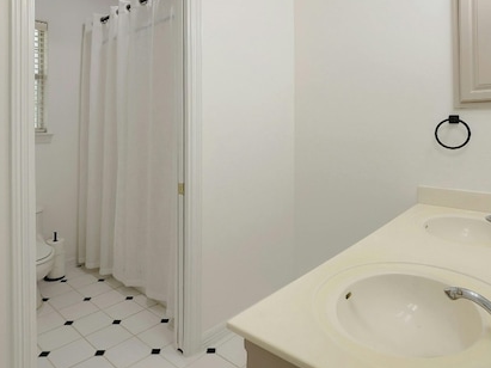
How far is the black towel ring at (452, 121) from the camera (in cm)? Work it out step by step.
Endpoints: (433, 132), (471, 132)
Real size: about 19.5 cm
Size in the image = 471 - 433 = 38 px
Focal length: about 340 px
Distance from the camera = focal length * real size / size in the image = 340 * 19.5 / 38 = 174.5 cm
